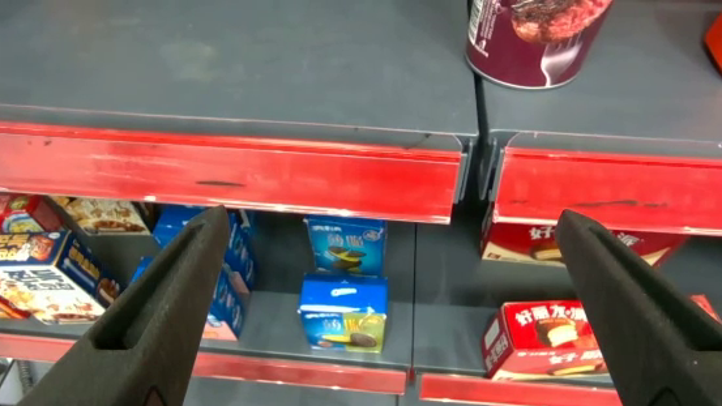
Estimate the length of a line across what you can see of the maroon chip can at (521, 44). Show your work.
Real size ≈ 6.2 cm
Opposite edges: (468, 44), (590, 44)
Apparent size = 590 - 468 = 122 px
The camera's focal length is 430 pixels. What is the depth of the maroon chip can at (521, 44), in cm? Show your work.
Distance from the camera = focal length * real size / apparent size = 430 * 6.2 / 122 = 21.9 cm
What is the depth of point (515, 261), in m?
0.64
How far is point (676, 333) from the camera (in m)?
0.08
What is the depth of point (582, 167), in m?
0.21
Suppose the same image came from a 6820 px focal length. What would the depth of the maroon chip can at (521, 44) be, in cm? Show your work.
Distance from the camera = focal length * real size / apparent size = 6820 * 6.2 / 122 = 346.6 cm
